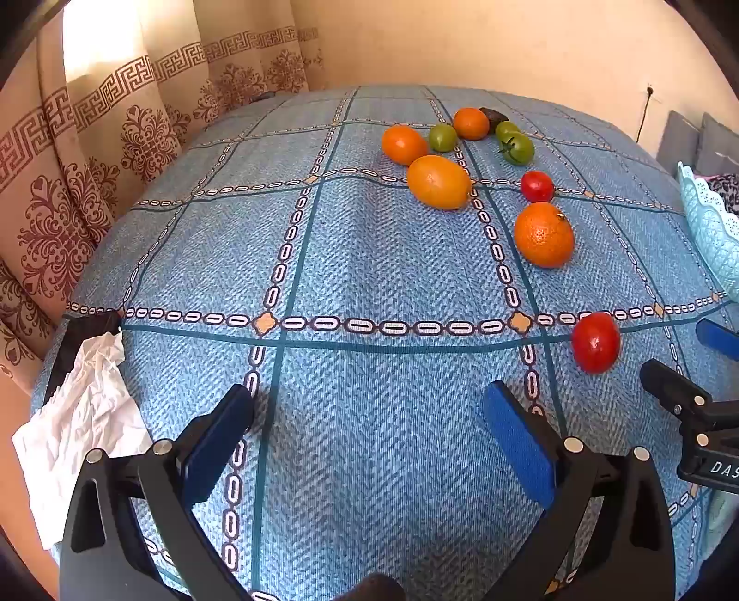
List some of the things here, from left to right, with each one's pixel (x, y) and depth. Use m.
orange fruit: [402, 144]; 0.199 m
orange fruit: [437, 181]; 0.160 m
green tomato: [443, 137]; 0.219 m
orange fruit: [470, 123]; 0.232 m
green tomato: [505, 128]; 0.229 m
green tomato: [517, 148]; 0.199 m
red tomato: [536, 186]; 0.169 m
orange fruit: [542, 234]; 0.129 m
red tomato: [596, 338]; 0.094 m

